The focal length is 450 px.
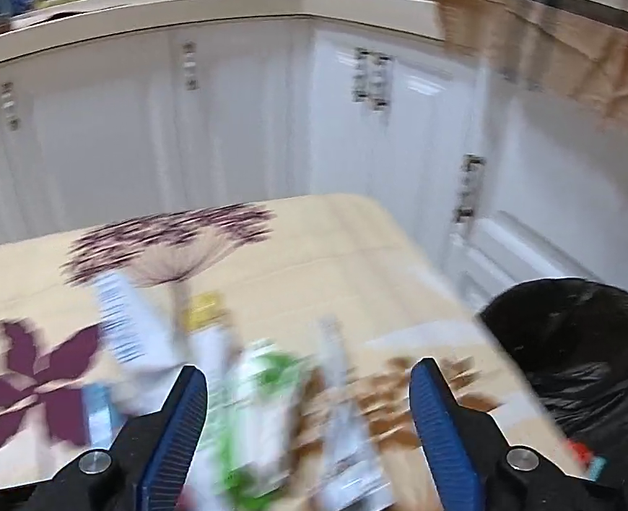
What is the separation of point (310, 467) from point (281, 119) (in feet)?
3.455

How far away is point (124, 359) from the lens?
206 mm

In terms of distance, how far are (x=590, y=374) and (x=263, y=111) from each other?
95.6 centimetres

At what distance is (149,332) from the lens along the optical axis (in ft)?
0.736

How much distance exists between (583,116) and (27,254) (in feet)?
2.013

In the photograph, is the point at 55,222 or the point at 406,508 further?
the point at 55,222

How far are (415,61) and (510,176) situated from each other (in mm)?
280

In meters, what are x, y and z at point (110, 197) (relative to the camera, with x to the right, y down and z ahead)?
(-0.516, -0.149, 1.038)

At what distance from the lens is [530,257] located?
594 millimetres

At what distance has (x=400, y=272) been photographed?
0.304 meters

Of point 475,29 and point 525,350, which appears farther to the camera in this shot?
point 475,29

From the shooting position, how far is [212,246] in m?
0.331

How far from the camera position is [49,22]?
0.728 meters

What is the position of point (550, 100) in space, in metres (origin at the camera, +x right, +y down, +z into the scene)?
(0.307, -0.201, 0.491)

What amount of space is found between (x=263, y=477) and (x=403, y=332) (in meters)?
0.127

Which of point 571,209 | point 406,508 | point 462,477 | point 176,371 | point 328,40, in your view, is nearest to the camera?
point 462,477

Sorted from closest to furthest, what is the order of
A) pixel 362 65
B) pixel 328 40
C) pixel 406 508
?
pixel 406 508
pixel 362 65
pixel 328 40

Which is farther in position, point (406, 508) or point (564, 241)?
point (564, 241)

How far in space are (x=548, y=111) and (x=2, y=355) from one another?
2.061 feet

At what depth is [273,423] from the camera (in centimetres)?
18.1

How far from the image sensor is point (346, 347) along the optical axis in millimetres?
249

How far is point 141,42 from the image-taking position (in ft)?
2.840

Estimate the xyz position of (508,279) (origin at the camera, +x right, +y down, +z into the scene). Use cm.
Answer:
(30.5, 3.6, 64.6)
